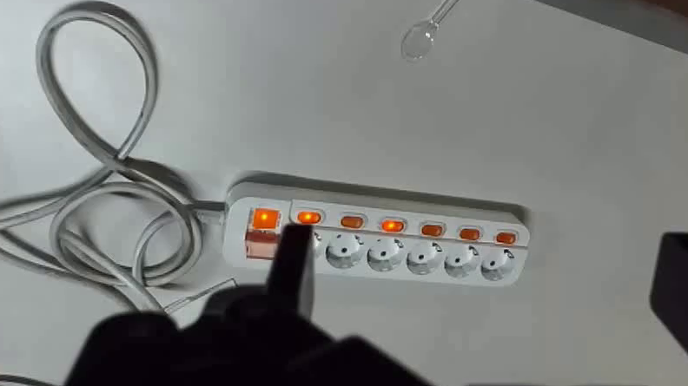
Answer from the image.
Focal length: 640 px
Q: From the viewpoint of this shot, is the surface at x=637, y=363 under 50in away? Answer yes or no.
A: Yes.
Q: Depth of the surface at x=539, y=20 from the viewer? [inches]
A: 23.5in.
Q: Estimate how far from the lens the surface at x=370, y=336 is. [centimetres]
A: 71.6cm.
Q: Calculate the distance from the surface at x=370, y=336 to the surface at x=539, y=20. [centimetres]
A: 38.0cm.
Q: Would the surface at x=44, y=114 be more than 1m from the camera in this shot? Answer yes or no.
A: No.
